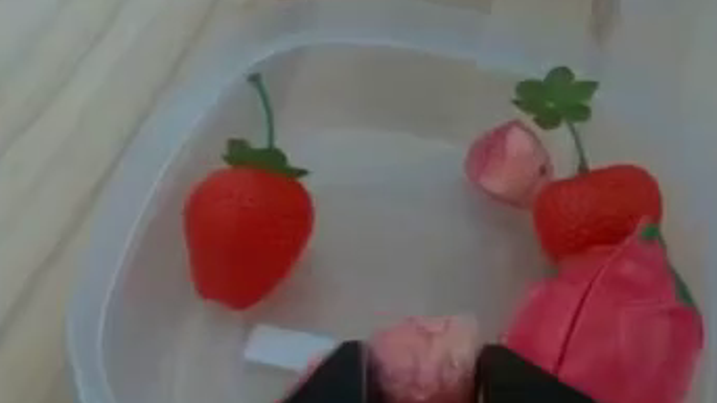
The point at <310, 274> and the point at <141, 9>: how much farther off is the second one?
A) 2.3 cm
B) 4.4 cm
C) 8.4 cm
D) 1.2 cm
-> C) 8.4 cm
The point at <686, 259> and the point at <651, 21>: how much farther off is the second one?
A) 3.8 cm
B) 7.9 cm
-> B) 7.9 cm
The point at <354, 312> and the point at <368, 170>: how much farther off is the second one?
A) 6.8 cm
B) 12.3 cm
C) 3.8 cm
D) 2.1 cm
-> C) 3.8 cm
